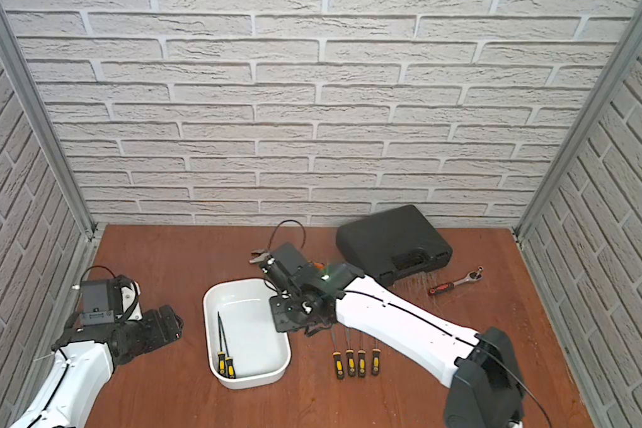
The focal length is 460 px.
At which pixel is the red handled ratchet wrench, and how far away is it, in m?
(474, 275), 1.115 m
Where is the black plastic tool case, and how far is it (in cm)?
(408, 242), 114.8 cm
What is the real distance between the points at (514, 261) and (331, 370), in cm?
58.7
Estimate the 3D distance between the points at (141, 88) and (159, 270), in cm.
42.6
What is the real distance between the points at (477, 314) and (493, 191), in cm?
34.1
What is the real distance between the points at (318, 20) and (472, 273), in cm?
67.1
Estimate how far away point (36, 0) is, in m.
0.832
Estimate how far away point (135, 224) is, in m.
1.264
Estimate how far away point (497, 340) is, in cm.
54.3
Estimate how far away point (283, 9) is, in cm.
84.5
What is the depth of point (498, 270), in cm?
115.2
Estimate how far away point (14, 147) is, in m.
0.939
